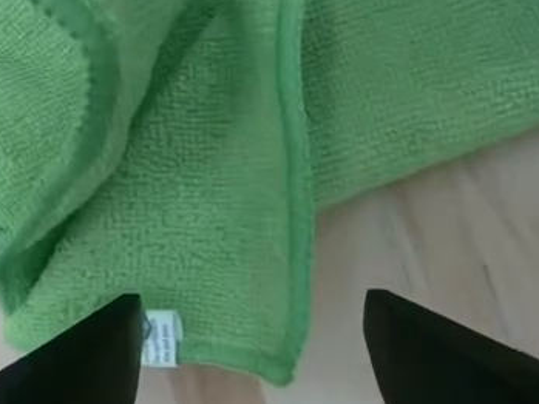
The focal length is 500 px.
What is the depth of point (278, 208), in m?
0.12
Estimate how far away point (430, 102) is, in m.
0.12
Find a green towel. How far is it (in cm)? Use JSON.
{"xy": [167, 114], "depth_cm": 13.1}
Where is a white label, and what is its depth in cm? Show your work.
Position in the image: (161, 336)
Edge pixels: (159, 368), (164, 311)
Size in the image = sqrt((164 - 159)**2 + (368 - 311)**2) = 57 px
Actual size ~ 1.4 cm
Distance = focal length * actual size / size in the image = 500 * 1.4 / 57 = 12.3 cm
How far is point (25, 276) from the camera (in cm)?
13.6
